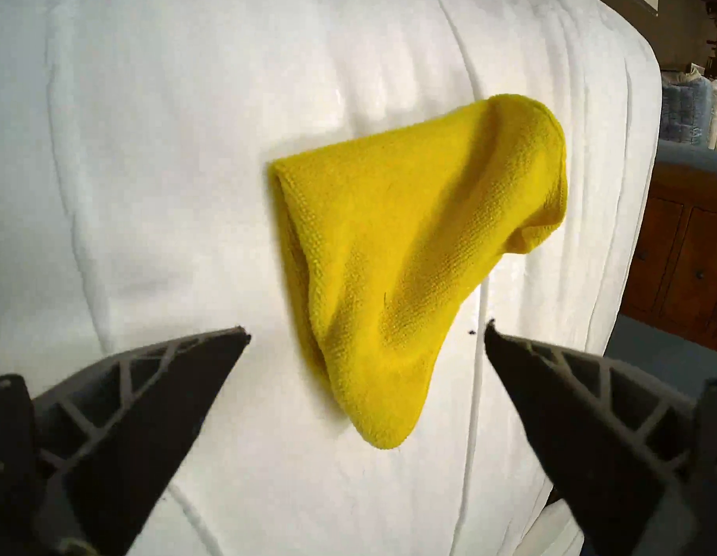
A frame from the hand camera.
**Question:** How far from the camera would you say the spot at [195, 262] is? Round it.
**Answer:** 14 centimetres

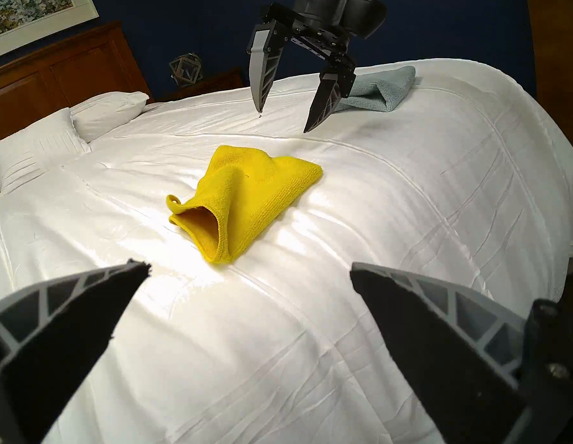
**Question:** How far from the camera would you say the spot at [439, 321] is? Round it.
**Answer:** 8 centimetres

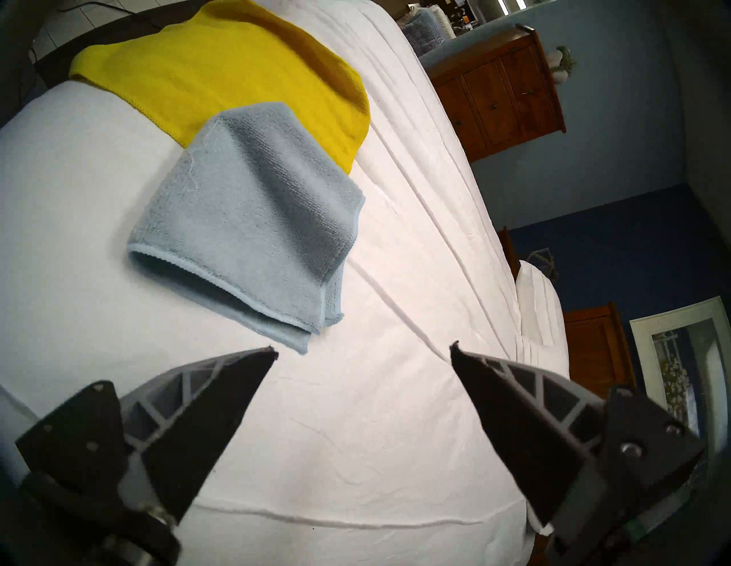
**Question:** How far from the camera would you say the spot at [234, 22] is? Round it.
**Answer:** 25 centimetres

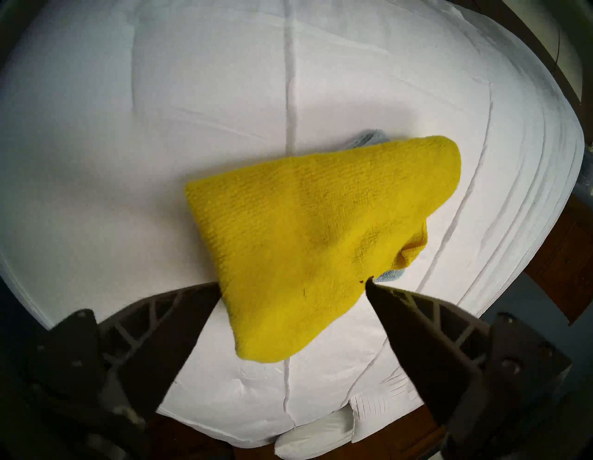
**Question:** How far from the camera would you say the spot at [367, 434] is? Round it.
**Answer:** 89 centimetres

